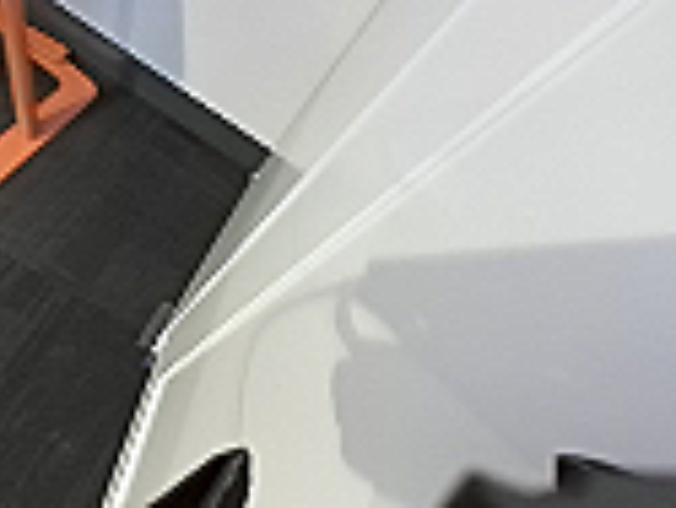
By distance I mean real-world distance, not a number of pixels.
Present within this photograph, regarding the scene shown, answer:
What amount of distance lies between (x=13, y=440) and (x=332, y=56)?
0.88 metres

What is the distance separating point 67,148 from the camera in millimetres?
973

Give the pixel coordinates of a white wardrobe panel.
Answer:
(538, 202)

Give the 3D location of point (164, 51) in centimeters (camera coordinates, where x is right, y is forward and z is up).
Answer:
(-37.6, 104.0, 44.0)

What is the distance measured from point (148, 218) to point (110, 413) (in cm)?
40.0

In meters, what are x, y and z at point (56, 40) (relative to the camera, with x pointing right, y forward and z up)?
(-0.628, 1.053, 0.478)

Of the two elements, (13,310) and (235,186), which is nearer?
(13,310)

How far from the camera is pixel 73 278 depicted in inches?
34.72

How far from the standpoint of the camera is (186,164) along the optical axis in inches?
43.54

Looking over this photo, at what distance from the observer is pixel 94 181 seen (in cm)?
97.5

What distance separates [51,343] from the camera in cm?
82.2

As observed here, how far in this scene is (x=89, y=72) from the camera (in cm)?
106.1

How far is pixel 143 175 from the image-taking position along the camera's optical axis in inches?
40.88

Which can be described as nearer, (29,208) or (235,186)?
(29,208)

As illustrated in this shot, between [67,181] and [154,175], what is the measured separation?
176 mm

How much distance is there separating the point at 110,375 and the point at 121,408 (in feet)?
0.20

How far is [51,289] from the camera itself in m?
0.85
